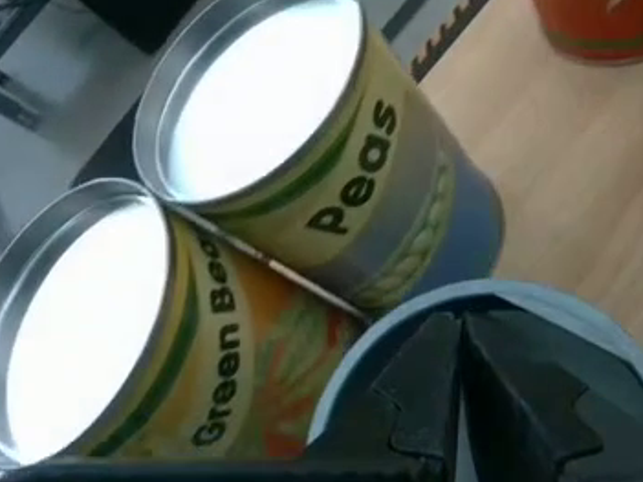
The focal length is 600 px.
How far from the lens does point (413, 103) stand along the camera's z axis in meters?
0.145

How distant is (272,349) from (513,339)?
7.5 cm

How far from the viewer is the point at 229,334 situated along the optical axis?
139 millimetres

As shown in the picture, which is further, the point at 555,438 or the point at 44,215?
the point at 44,215

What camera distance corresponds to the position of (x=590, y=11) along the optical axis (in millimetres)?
178

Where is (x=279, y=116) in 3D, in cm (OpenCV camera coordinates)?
(-0.9, -2.7, 13.1)

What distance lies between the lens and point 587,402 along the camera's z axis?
0.220 ft

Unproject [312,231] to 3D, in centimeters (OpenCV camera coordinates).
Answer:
(-0.2, -0.2, 14.2)

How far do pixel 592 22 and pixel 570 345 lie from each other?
123mm

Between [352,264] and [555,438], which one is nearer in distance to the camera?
[555,438]

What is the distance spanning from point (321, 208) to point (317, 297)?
0.172 feet

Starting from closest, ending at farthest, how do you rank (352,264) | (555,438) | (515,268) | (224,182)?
1. (555,438)
2. (224,182)
3. (352,264)
4. (515,268)

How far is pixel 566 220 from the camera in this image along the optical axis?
0.184 meters

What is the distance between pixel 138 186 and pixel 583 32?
0.149 m

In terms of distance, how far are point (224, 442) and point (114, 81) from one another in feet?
8.379

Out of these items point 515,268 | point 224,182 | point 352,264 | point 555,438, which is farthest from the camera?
point 515,268

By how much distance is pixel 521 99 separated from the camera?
213mm

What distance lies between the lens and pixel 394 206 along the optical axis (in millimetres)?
147

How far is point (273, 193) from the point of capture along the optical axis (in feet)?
0.423

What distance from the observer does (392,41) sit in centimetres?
169.9

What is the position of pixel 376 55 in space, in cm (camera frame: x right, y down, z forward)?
(1.2, -4.1, 13.0)

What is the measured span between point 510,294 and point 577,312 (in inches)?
0.57

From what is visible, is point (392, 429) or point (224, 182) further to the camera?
point (224, 182)
